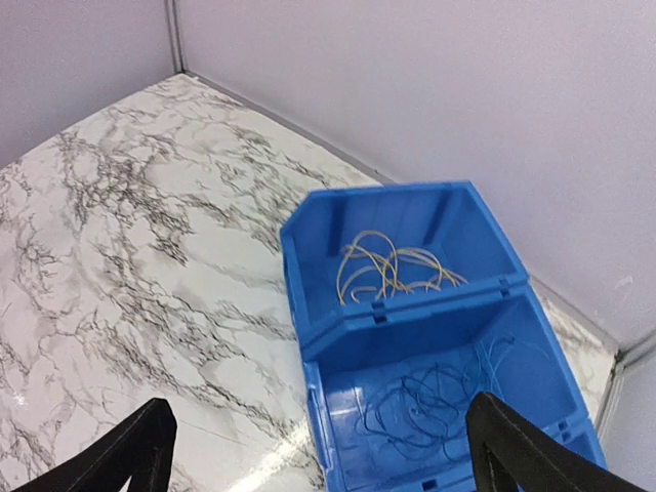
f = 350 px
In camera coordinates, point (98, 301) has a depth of 0.395 m.
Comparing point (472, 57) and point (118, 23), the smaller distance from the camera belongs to point (472, 57).
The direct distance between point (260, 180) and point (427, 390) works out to 0.391 m.
